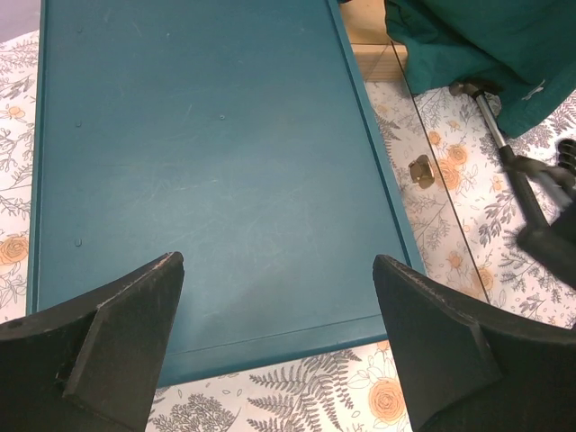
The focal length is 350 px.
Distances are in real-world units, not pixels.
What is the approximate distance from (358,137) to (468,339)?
20.2 centimetres

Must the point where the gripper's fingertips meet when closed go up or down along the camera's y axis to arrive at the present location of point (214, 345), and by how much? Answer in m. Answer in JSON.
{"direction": "down", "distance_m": 0.050}

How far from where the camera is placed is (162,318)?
127mm

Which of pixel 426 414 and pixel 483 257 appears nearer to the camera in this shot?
pixel 426 414

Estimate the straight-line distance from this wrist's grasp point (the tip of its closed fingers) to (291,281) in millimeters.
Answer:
66

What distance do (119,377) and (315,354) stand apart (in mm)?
127

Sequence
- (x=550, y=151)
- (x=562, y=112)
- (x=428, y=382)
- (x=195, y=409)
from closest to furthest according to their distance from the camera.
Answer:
(x=428, y=382) → (x=195, y=409) → (x=550, y=151) → (x=562, y=112)

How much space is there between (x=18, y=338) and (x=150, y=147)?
0.598ft

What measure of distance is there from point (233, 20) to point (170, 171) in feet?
0.46

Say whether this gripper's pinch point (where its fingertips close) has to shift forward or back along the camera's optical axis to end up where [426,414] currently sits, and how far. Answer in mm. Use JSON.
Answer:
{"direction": "back", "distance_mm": 51}

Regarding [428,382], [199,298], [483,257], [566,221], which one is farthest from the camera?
[483,257]

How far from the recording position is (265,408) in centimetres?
32.8

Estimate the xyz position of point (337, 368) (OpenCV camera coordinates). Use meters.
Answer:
(0.056, 0.150, 0.353)

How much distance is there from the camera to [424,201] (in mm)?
445

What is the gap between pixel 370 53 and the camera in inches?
17.50

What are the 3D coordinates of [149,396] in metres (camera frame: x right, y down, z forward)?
(-0.043, 0.058, 0.115)

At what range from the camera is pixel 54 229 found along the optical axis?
19.8 cm

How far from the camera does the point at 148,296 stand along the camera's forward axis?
11.3 centimetres

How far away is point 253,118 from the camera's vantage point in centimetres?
24.7

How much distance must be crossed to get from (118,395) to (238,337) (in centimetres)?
10.6

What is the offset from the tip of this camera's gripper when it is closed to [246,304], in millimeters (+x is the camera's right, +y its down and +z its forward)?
(-19, 31, 53)

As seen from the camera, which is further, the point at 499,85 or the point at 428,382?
the point at 499,85

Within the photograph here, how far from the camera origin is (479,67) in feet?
1.63

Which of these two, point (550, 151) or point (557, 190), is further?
point (550, 151)

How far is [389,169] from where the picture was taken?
250mm

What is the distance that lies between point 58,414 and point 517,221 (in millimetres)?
529

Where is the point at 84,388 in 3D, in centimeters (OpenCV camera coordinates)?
(-4.4, 3.7, 7.7)
